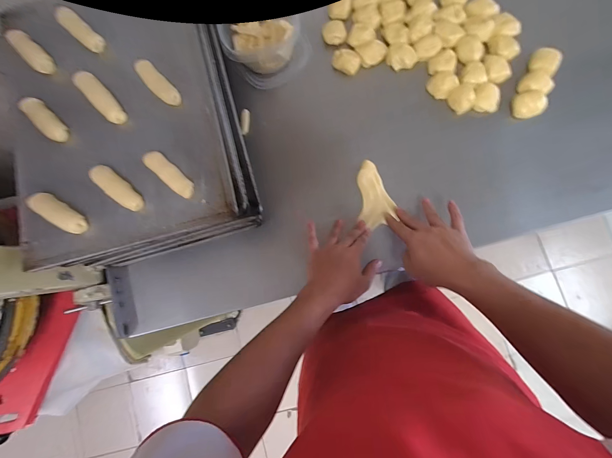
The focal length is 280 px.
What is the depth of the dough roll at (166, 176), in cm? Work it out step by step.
Opposite edges: (147, 152), (192, 195)
Physical size ≈ 9.2 cm
Size in pixels = √((192 - 147)² + (195 - 152)²) = 62 px
Distance from the camera = focal length · physical size / size in pixels = 280 · 9.2 / 62 = 41.5 cm
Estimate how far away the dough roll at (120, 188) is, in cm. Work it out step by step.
Opposite edges: (92, 168), (142, 209)
Physical size ≈ 9.5 cm
Size in pixels = √((142 - 92)² + (209 - 168)²) = 65 px
Distance from the camera = focal length · physical size / size in pixels = 280 · 9.5 / 65 = 40.9 cm
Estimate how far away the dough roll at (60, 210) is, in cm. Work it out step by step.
Opposite edges: (30, 195), (85, 232)
Physical size ≈ 9.7 cm
Size in pixels = √((85 - 30)² + (232 - 195)²) = 66 px
Distance from the camera = focal length · physical size / size in pixels = 280 · 9.7 / 66 = 41.2 cm
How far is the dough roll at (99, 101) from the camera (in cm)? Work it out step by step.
Opposite edges: (77, 71), (123, 123)
Physical size ≈ 10.8 cm
Size in pixels = √((123 - 77)² + (123 - 71)²) = 69 px
Distance from the camera = focal length · physical size / size in pixels = 280 · 10.8 / 69 = 43.8 cm
